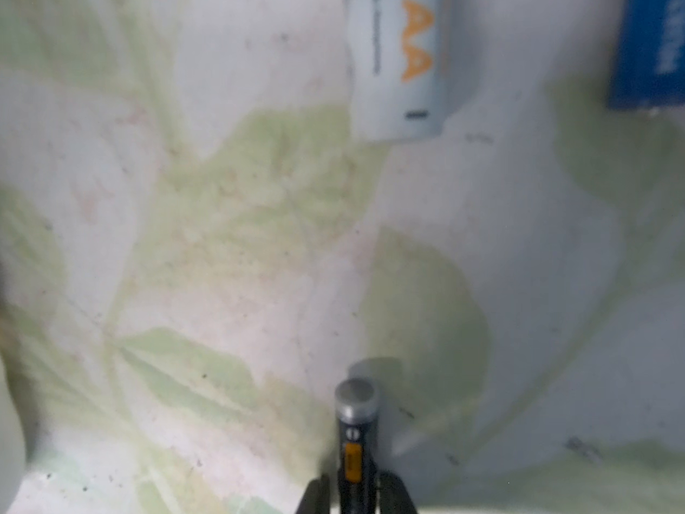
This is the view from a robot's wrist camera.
What's the range from the camera to the slim black battery near 357,455? (in m) Round it.
0.08 meters
What's the range from the camera to the spot at pixel 326,121? (in m) Round it.
0.06 meters
What's the range from the camera to the white AA battery near 398,60? (in m) Round it.
0.05 meters
What's the range from the camera to the spot at pixel 186,78? (in m) Round it.
0.06 meters
What's the range from the camera to the spot at pixel 85,27? (in m) Round it.
0.06 meters
What's the range from the camera to the spot at pixel 34,278? (in m) Round it.
0.08 meters
Let me know whether the spot at pixel 229,268 is farther from the camera than 0.14 meters. (yes/no)
no
